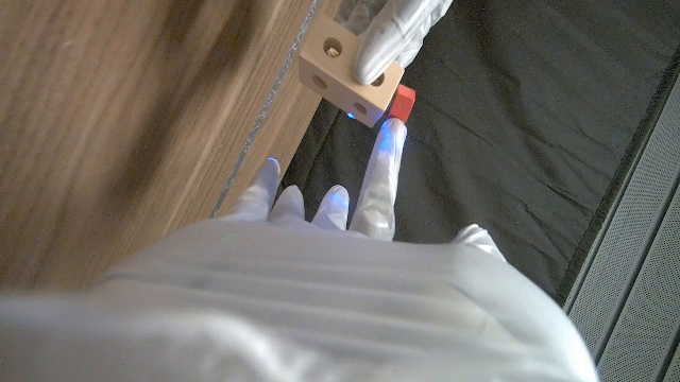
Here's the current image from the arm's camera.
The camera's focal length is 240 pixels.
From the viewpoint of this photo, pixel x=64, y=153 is 143 mm away.
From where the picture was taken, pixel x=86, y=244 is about 184 mm away.
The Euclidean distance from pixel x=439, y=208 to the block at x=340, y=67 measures 551 mm.
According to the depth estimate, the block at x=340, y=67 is 141 mm from the camera.
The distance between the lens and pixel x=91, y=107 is 146 mm.
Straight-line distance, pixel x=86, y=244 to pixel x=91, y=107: 104 mm.
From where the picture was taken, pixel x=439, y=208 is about 621 mm away.
